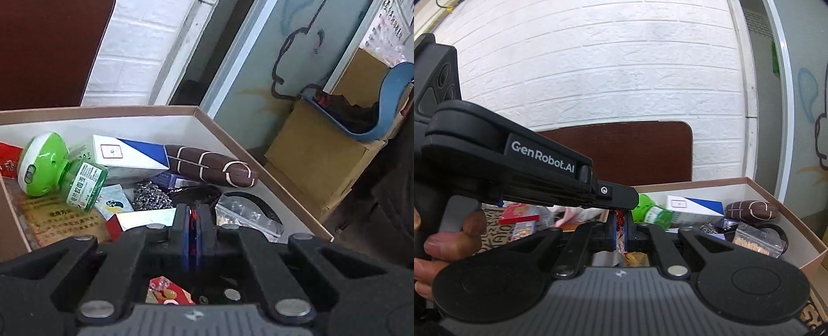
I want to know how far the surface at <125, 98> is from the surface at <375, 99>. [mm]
approx. 1047 mm
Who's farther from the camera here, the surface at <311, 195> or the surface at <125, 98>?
the surface at <311, 195>
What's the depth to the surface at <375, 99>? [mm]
approx. 1225 mm
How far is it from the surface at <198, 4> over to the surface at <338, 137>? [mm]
approx. 698 mm
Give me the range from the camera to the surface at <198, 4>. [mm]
approx. 589 mm
